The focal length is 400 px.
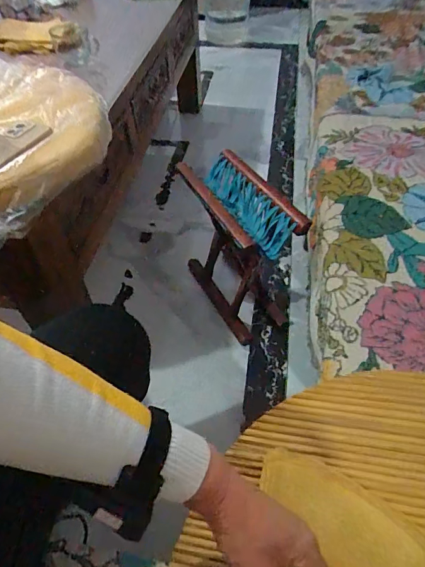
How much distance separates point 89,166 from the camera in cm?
65.8

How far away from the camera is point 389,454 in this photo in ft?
1.585

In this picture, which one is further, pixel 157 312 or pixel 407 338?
pixel 157 312

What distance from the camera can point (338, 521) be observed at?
16.38 inches

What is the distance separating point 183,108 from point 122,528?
207.8 cm

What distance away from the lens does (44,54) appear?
1.075 m

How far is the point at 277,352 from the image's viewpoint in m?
1.038

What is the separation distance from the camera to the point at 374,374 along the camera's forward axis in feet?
1.811

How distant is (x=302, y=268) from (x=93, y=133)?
0.750m

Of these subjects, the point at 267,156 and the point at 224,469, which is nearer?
the point at 224,469

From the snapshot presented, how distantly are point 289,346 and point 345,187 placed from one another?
42.3 cm

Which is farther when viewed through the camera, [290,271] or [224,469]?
[290,271]

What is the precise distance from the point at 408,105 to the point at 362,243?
61.9 centimetres

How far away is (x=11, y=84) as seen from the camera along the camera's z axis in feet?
2.616

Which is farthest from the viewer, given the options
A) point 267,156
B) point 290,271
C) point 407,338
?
point 267,156

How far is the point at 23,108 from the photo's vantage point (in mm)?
754

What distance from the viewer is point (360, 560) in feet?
1.291

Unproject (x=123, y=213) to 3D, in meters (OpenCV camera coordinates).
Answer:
(-0.305, -0.242, 1.379)

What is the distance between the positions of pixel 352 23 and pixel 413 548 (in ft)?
5.761

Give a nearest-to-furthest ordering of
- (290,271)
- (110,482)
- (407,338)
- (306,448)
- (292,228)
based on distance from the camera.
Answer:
(110,482)
(306,448)
(407,338)
(292,228)
(290,271)

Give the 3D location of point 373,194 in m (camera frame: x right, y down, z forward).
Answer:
(0.341, -0.189, 0.847)

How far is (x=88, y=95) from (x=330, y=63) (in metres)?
0.891

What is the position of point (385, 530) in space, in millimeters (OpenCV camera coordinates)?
(177, 252, 409)
